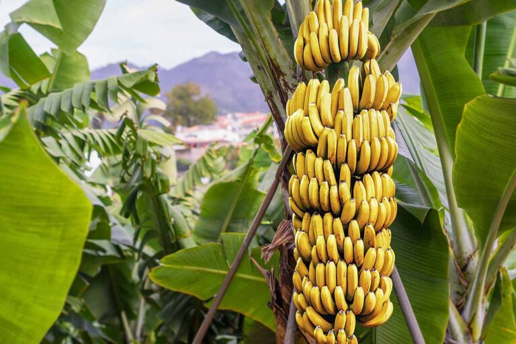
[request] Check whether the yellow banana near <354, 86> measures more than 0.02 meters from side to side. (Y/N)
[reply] Y
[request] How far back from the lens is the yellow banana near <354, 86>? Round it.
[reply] 2.2 meters
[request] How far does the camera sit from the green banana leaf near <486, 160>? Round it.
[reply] 2.6 meters
